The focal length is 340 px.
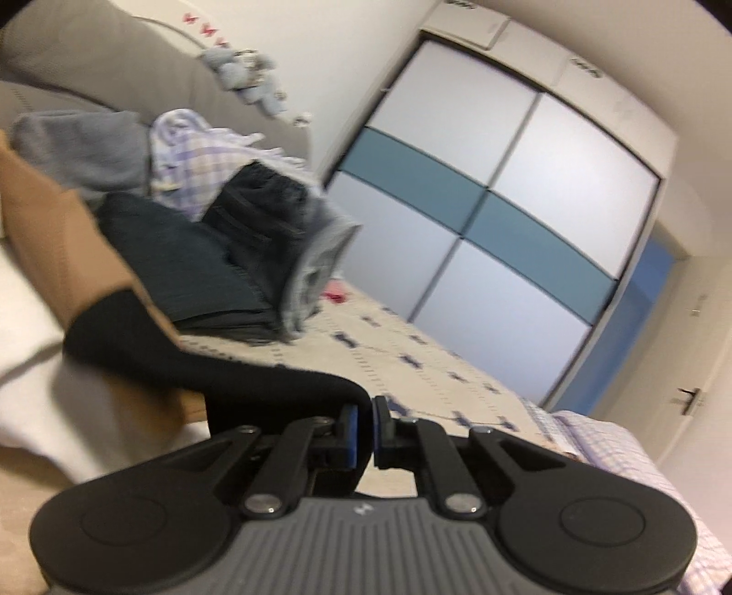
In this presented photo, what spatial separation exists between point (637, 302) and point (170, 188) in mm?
3133

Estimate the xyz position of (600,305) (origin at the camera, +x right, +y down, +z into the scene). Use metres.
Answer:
(1.275, -0.097, 1.525)

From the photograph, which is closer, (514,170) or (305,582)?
(305,582)

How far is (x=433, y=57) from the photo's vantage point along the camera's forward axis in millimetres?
1537

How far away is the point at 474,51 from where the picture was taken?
144.0 centimetres

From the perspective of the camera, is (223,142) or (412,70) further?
(412,70)

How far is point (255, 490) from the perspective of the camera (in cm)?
6.3

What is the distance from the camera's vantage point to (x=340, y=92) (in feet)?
4.542

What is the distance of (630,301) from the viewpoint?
7.302ft

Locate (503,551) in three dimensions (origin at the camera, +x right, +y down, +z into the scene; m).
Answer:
(0.024, 0.040, 0.046)

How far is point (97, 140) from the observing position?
267 millimetres

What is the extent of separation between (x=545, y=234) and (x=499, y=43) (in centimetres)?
120.8

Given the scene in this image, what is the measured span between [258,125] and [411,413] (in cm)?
81.5

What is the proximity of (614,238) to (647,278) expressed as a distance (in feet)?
3.968

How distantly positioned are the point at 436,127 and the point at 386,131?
0.892 feet

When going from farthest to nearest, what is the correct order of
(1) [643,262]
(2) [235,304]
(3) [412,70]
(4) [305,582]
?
(1) [643,262], (3) [412,70], (2) [235,304], (4) [305,582]

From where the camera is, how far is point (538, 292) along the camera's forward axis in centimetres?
159.1

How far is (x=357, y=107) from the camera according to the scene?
164.1cm

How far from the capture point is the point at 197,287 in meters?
0.395

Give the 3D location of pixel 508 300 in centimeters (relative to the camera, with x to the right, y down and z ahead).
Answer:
(73.2, -11.2, 163.0)

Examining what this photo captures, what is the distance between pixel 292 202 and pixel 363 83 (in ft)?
4.768

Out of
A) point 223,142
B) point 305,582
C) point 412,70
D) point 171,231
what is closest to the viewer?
point 305,582

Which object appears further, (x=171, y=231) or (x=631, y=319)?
(x=631, y=319)
